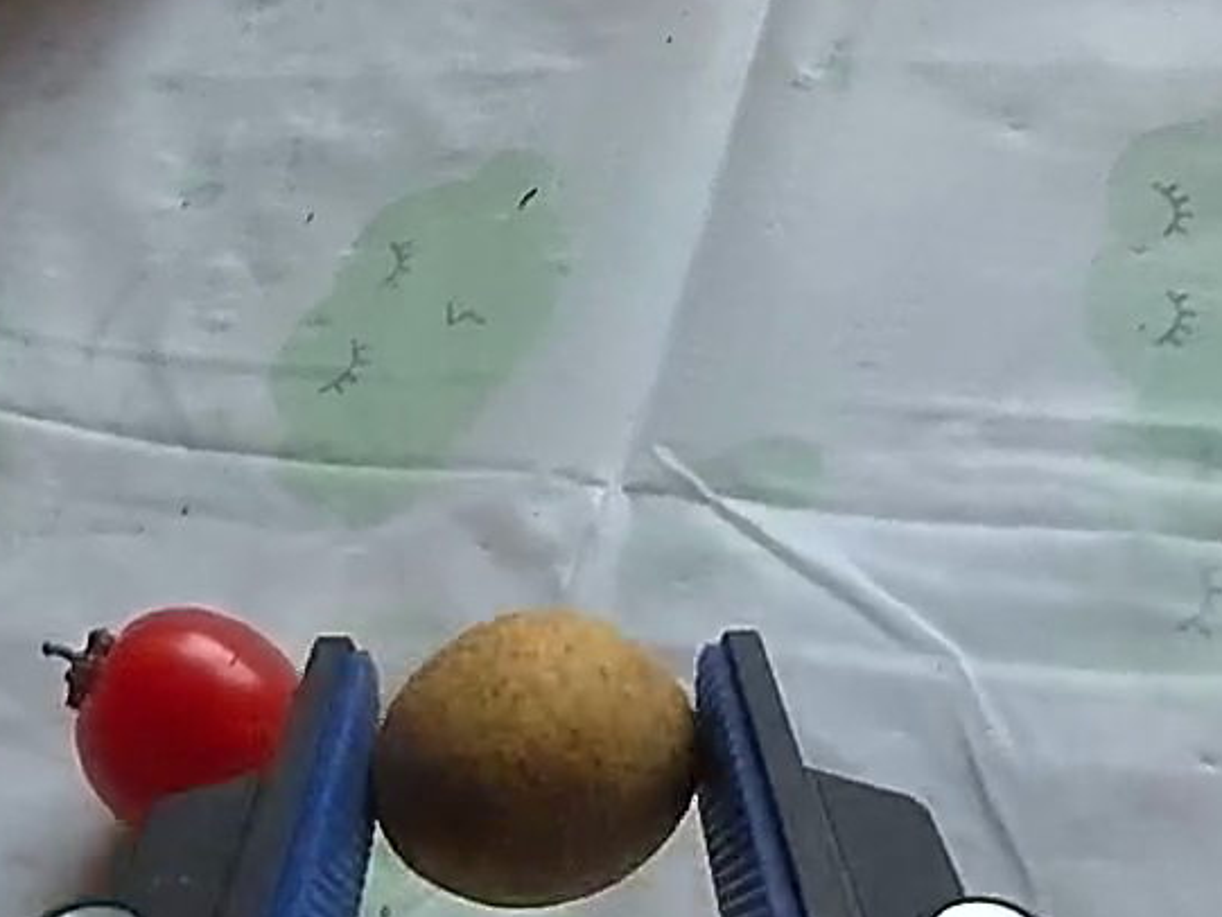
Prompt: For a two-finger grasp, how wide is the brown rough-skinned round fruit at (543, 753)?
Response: I'd put it at 1.1 in.

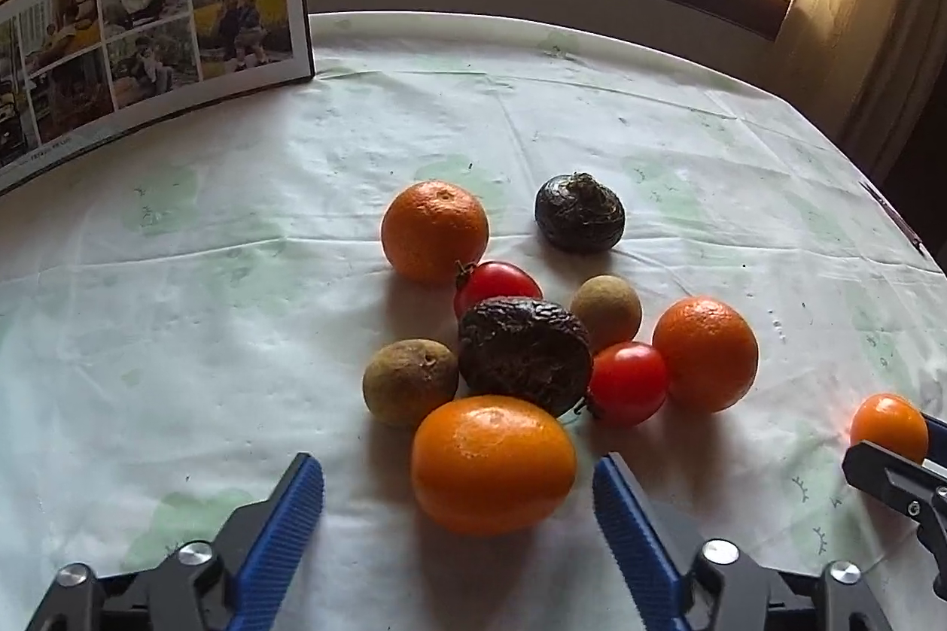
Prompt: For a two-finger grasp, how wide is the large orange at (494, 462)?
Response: I'd put it at 1.5 in.

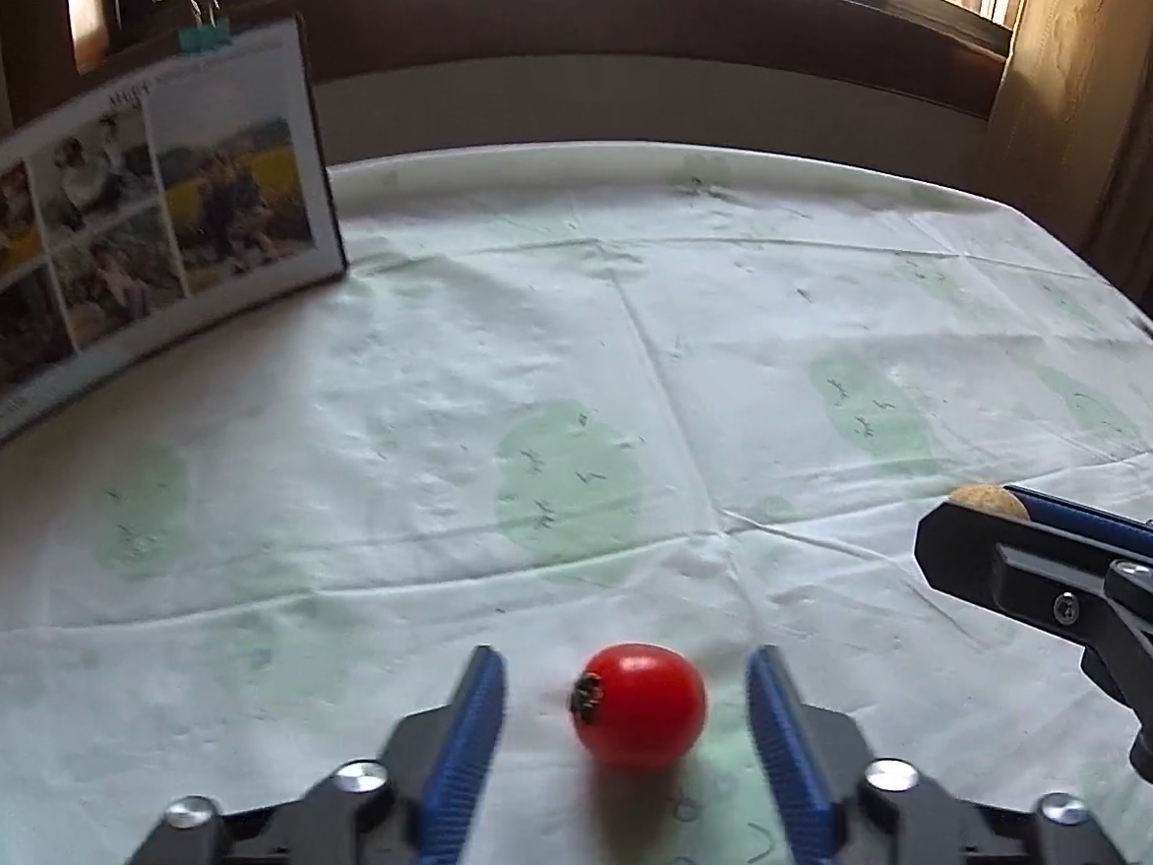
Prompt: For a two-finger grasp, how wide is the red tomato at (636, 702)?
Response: I'd put it at 1.1 in.

